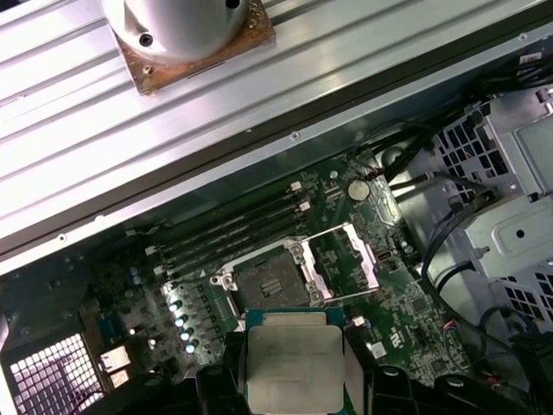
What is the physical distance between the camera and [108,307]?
32.3cm

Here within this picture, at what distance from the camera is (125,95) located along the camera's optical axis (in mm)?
361

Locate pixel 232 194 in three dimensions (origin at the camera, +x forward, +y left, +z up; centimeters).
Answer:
(31.5, 3.8, 1.5)

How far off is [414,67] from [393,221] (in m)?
0.174

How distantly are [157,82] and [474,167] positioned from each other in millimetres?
317

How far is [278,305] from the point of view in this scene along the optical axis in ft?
1.063

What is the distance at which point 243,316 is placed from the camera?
322 mm

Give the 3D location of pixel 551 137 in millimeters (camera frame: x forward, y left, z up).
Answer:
(251, -205, 54)

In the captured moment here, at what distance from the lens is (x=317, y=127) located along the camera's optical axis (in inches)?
7.29

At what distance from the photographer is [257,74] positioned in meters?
0.362

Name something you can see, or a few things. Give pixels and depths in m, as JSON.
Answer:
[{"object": "motherboard", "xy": [415, 304], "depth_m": 0.324}, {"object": "cpu cover", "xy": [349, 259], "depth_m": 0.328}]

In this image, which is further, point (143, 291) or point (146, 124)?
point (146, 124)

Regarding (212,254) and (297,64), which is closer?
(212,254)

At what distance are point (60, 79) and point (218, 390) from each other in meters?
0.386

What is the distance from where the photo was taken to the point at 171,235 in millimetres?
330

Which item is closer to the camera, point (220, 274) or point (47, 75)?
point (220, 274)

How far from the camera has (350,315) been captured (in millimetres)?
312

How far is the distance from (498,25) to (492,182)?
133 mm
